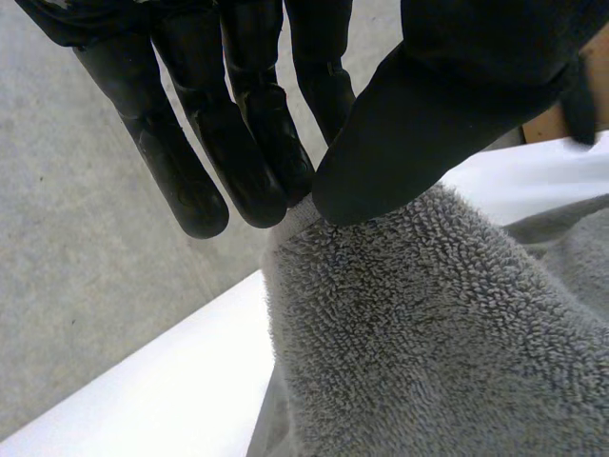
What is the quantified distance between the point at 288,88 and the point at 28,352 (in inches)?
26.40

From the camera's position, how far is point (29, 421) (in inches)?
22.16

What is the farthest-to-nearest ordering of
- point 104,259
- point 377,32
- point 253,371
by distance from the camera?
point 377,32 → point 104,259 → point 253,371

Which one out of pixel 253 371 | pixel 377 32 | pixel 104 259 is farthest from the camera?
pixel 377 32

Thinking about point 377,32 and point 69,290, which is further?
point 377,32

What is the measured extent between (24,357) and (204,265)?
30.4 centimetres

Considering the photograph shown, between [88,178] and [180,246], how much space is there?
7.31 inches

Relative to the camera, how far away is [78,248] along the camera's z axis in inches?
23.48

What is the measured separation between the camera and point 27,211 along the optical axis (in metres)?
0.559

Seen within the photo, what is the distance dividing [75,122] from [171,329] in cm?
38.1

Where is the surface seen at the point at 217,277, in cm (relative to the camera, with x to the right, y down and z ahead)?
(-17.1, 8.9, 72.5)

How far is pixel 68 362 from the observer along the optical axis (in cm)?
59.0

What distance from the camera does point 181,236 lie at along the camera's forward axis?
68.6 centimetres

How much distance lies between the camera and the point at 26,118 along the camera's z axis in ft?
1.830

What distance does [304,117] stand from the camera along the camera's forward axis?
0.829 metres

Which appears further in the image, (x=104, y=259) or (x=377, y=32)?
(x=377, y=32)

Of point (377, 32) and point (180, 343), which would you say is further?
point (377, 32)

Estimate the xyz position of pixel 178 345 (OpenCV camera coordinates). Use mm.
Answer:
(-203, 182, 596)

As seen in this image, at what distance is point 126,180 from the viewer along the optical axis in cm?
63.4

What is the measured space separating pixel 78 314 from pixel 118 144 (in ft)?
0.942

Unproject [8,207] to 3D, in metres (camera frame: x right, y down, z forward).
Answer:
(-0.439, -0.036, 0.546)

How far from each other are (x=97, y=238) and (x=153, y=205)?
0.346 feet

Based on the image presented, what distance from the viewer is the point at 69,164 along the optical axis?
589 millimetres
